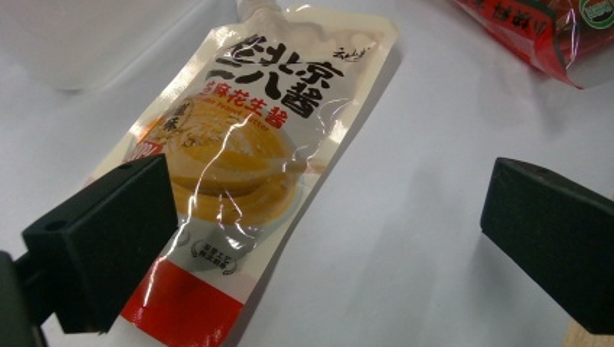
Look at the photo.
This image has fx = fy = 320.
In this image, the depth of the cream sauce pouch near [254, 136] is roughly 5 in.
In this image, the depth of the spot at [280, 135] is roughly 5 in.
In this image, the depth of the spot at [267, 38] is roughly 6 in.
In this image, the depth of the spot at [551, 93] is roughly 5 in.
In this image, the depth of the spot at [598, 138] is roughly 5 in.
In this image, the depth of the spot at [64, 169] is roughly 6 in.
